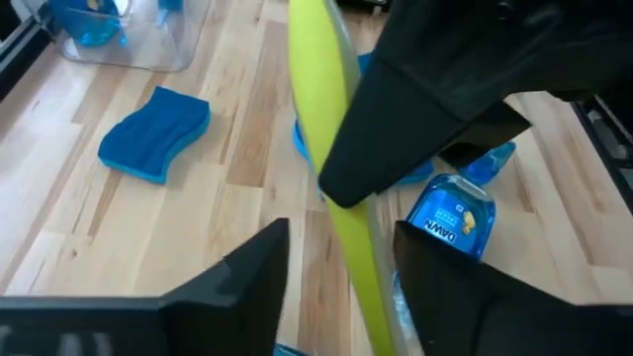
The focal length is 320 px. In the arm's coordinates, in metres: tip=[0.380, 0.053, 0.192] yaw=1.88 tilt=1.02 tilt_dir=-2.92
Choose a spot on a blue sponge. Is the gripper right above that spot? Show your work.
Blue sponge: pixel (145, 139)
Spot straight below the gripper: (348, 237)
Gap right in the picture ≈ -0.164 m
Gap up in the picture ≈ 0.177 m
Picture right, in the arm's axes = (cos(yaw), sin(yaw)) = (cos(1.88), sin(1.88)) = (-0.304, 0.953)
Picture up, in the arm's axes = (-sin(yaw), cos(yaw)) = (-0.953, -0.304)
Move = gap right × picture right + gap up × picture up = -0.164 × (-0.304, 0.953) + 0.177 × (-0.953, -0.304) = (-0.119, -0.210) m
Target = tip + move = (0.380, 0.053) + (-0.119, -0.210) = (0.261, -0.157) m
Distance to move = √((-0.119)² + (-0.210)²) = 0.241 m
Lined up (within 0.02 m)? 0.241 ≥ 0.02, so no
